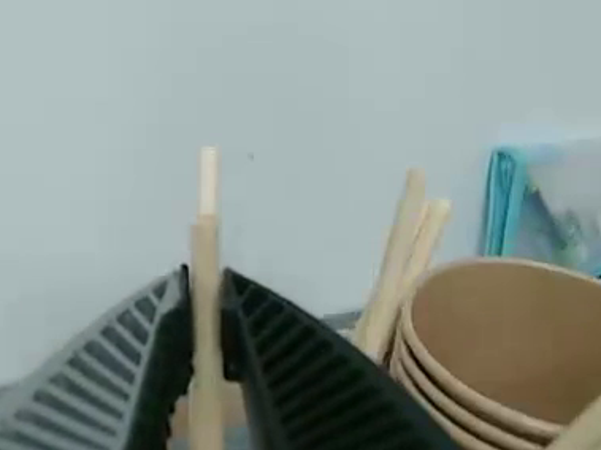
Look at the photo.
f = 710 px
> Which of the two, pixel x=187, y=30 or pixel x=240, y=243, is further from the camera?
pixel x=240, y=243
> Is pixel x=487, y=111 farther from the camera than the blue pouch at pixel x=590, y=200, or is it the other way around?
blue pouch at pixel x=590, y=200
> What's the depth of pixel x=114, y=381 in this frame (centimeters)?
9.8
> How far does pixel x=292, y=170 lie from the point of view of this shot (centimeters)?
43.3
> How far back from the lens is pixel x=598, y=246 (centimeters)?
62.3
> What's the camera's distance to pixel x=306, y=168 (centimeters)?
43.8
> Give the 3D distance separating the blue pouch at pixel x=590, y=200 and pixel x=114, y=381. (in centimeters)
55.5
